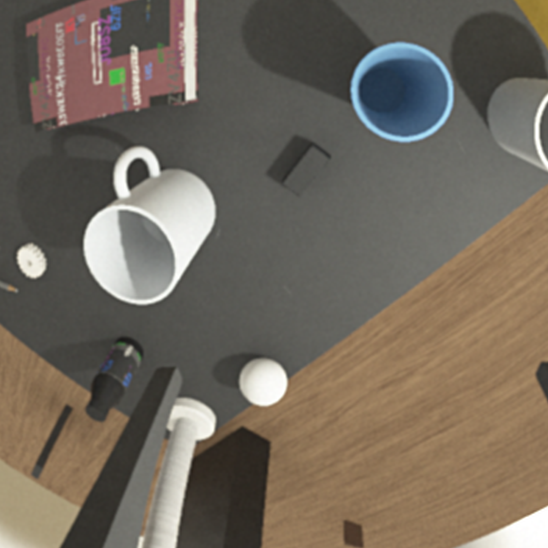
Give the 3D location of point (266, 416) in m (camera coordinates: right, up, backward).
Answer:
(-0.057, -0.793, -1.924)

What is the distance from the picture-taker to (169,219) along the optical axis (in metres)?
0.28

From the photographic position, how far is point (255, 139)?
341 millimetres

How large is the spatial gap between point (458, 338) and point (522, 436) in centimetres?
120.6

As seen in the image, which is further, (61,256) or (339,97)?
(61,256)

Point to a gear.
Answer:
[32,259]

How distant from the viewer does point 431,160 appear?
327mm

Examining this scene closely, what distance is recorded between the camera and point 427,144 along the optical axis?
0.32m

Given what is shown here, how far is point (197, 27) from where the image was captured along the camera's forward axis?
28.9 cm

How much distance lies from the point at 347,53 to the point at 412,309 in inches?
53.24

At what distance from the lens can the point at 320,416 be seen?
1.88 m

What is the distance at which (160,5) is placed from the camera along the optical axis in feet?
0.82

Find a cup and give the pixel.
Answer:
[402, 92]

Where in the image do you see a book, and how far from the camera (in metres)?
(114, 53), 0.275 metres

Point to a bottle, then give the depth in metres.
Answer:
[114, 377], 0.424 metres

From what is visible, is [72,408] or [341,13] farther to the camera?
[72,408]

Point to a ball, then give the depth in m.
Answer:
(263, 381), 0.430 m

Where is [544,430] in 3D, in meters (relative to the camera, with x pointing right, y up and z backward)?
(1.864, -1.057, -1.835)

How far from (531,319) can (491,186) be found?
1517 millimetres

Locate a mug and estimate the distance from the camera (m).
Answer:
(138, 241), 0.375 m

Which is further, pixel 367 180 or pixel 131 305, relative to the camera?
pixel 131 305

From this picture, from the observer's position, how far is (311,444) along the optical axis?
203.0 centimetres

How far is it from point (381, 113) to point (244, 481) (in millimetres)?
1894
